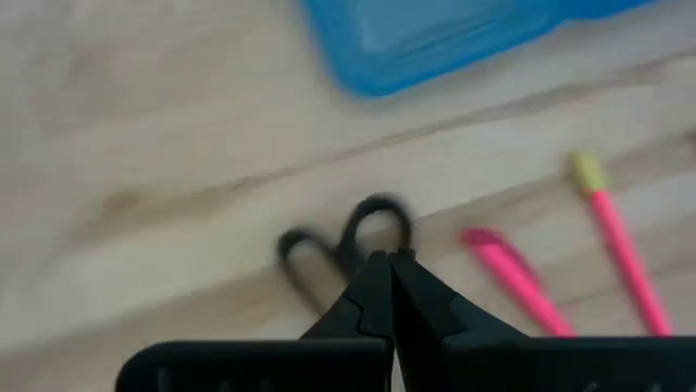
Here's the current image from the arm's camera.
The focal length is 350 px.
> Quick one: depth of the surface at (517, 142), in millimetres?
~193 millimetres
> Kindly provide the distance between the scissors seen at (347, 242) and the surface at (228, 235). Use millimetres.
~62 millimetres
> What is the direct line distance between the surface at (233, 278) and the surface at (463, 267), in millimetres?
~121 millimetres
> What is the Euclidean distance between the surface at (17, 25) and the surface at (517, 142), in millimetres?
~278 millimetres
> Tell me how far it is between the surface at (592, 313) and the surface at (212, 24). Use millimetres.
~258 millimetres
